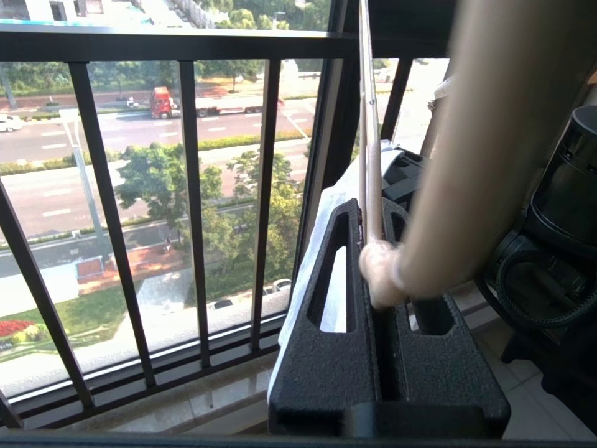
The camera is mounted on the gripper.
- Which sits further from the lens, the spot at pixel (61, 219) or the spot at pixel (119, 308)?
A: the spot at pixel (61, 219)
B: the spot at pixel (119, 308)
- B
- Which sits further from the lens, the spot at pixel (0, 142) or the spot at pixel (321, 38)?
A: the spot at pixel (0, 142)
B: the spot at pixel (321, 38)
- B
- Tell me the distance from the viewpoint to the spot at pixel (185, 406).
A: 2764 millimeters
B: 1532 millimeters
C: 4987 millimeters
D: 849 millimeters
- D
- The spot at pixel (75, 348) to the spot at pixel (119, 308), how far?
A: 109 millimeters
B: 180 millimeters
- A
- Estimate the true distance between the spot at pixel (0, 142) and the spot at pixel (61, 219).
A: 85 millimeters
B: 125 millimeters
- B
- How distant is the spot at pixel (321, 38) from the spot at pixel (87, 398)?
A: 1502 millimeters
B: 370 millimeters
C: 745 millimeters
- C
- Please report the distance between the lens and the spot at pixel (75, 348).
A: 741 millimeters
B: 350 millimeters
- A
